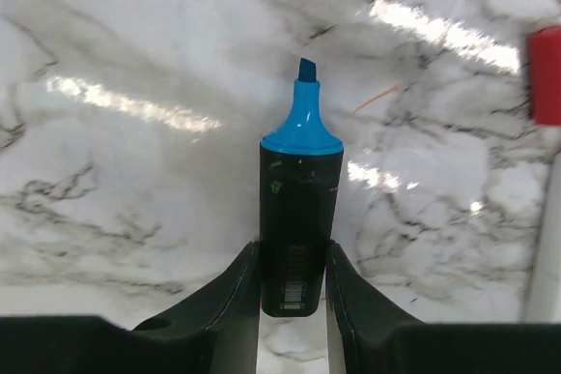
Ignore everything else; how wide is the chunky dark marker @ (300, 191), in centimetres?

Looks like 2.6 centimetres.

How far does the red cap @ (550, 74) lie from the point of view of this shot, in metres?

Somewhere near 0.119 metres.

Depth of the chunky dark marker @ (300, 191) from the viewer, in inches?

Close to 4.8 inches.

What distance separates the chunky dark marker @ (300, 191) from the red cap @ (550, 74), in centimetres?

The distance is about 8.8 centimetres.

